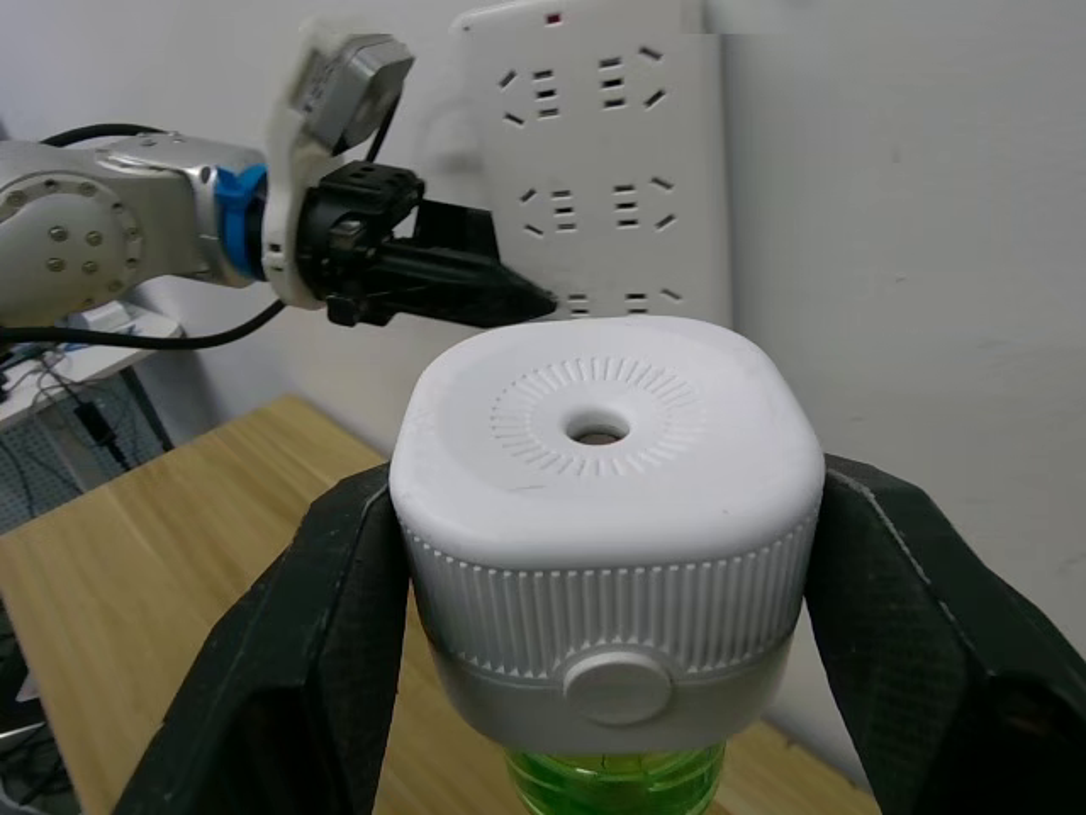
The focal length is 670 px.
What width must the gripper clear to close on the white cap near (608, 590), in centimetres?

4.7 cm

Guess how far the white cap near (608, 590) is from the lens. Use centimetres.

7.1 cm

